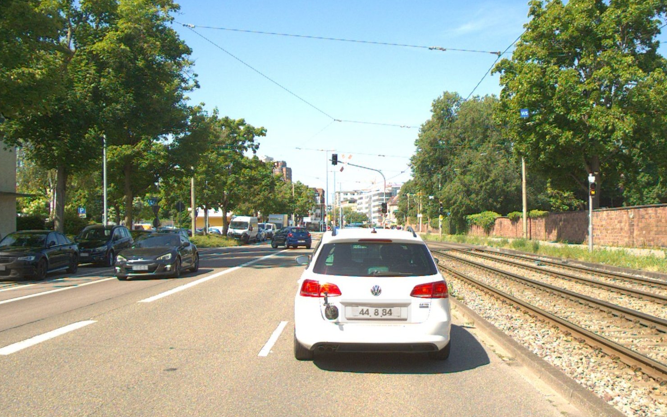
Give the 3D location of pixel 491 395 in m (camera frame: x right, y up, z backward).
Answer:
(1.43, -1.61, -6.47)

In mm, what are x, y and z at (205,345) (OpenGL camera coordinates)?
(-1572, -1612, -9020)

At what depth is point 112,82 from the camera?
33123 millimetres

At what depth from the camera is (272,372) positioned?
7.43 metres

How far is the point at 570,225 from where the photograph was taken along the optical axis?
158ft

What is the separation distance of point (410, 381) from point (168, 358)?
9.36 feet

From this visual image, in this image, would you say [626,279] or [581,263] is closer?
[626,279]

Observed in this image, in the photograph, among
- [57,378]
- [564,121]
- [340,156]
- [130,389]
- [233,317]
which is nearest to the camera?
[130,389]

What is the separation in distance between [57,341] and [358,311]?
4.40 metres

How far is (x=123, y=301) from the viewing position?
1446cm

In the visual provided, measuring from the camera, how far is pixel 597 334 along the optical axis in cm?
934

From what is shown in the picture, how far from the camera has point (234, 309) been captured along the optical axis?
12.9 metres

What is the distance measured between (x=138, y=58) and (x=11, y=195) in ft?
41.5

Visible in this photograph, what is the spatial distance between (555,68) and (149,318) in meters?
44.3

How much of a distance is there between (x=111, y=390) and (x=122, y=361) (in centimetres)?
147

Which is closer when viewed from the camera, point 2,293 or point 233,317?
point 233,317

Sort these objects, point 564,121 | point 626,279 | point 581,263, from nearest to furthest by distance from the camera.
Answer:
1. point 626,279
2. point 581,263
3. point 564,121

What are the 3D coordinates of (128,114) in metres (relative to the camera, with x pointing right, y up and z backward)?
(-9.69, 4.22, -35.06)

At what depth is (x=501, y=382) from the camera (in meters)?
6.98

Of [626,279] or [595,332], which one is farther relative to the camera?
[626,279]

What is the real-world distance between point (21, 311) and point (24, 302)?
1.85 m

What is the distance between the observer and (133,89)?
111ft

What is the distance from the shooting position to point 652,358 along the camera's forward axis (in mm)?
8494
